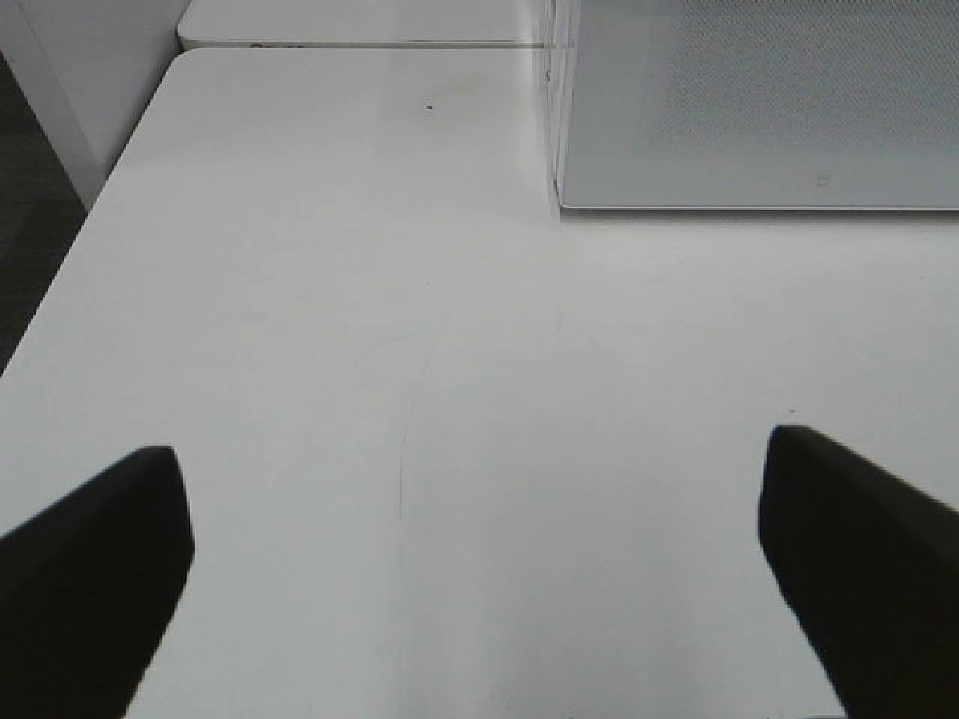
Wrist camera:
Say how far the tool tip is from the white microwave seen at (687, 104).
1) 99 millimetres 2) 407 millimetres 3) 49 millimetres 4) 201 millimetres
2
